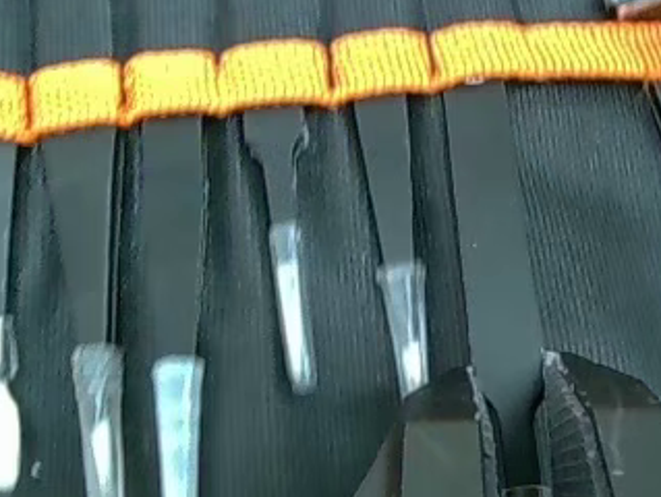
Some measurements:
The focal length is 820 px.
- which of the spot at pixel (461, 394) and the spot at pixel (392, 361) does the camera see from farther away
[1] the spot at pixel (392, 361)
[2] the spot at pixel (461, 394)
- [1]
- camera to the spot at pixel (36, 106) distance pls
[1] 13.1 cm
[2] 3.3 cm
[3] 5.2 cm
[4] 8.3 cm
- [1]
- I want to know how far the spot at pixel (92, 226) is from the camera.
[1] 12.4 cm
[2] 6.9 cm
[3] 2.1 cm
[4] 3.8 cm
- [1]
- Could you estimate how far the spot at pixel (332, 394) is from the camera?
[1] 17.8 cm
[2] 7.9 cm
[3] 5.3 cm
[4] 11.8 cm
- [4]
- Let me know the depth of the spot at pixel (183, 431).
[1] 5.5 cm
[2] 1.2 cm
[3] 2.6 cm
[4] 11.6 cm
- [4]
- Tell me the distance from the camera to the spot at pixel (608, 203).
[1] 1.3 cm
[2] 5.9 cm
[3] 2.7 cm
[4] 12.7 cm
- [4]
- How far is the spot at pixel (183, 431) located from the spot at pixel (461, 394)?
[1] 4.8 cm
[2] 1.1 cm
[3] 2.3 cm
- [1]
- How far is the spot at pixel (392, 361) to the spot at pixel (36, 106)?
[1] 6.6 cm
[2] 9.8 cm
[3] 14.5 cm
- [1]
